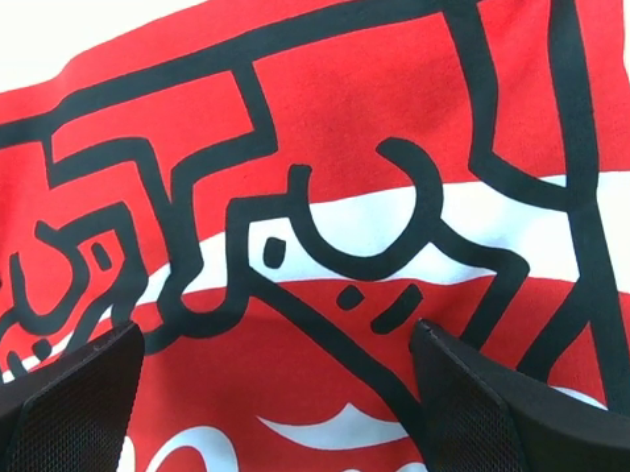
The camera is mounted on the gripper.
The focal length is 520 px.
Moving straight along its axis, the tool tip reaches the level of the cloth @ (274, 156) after 3.6 centimetres.
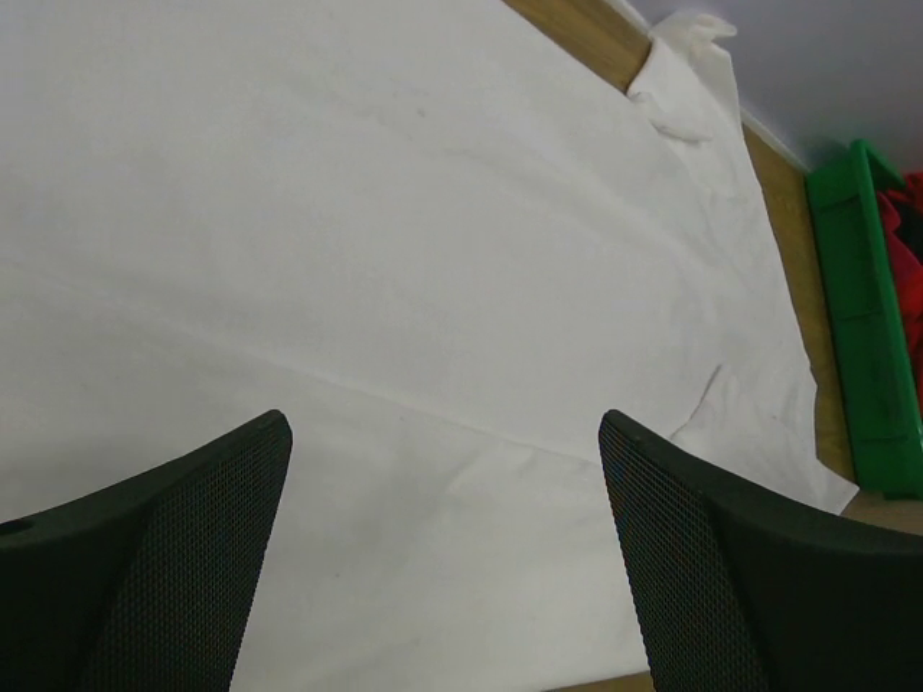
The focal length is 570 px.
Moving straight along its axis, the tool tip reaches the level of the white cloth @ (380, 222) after 12.5 centimetres.
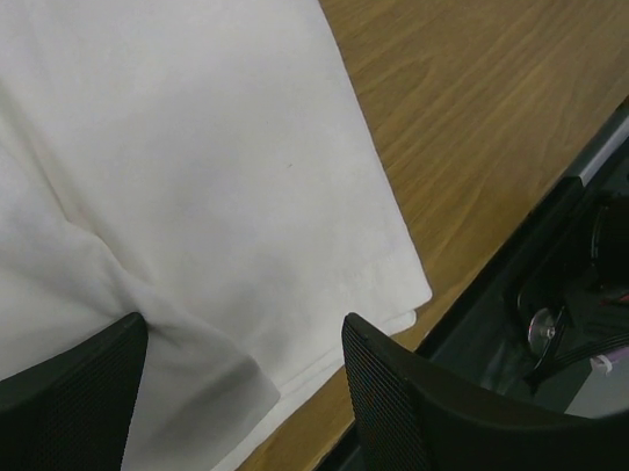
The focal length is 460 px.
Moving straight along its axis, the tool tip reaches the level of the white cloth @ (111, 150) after 4.0 centimetres.
